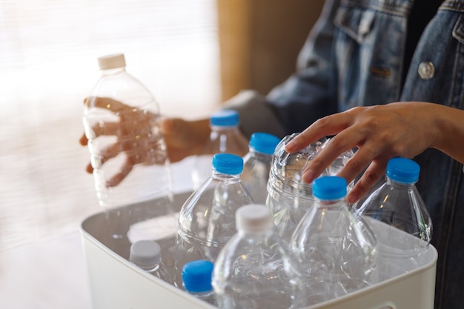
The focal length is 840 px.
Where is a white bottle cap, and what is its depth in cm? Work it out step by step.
Position in the image: (253, 218)
Edge pixels: (235, 218), (271, 218)
Apparent size = 271 - 235 = 36 px
True size ≈ 2.8 cm
Distance = focal length * true size / apparent size = 840 * 2.8 / 36 = 65.3 cm
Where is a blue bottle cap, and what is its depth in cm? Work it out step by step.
Position in the image: (402, 170)
Edge pixels: (387, 166), (418, 174)
Apparent size = sqrt((418 - 387)^2 + (174 - 166)^2) = 32 px
True size ≈ 2.9 cm
Distance = focal length * true size / apparent size = 840 * 2.9 / 32 = 76.1 cm
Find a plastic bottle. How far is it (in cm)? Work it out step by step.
Position in the image: (126, 147)
Edge pixels: (110, 55), (139, 221)
Apparent size = sqrt((139 - 110)^2 + (221 - 55)^2) = 169 px
True size ≈ 20.9 cm
Distance = focal length * true size / apparent size = 840 * 20.9 / 169 = 103.9 cm
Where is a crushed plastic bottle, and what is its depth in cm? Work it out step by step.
Position in the image: (333, 244)
Edge pixels: (328, 176), (336, 296)
Apparent size = sqrt((336 - 328)^2 + (296 - 176)^2) = 120 px
True size ≈ 10.7 cm
Distance = focal length * true size / apparent size = 840 * 10.7 / 120 = 74.9 cm
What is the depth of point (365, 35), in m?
1.147
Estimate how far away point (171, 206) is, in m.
0.912
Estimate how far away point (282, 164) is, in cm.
85.4
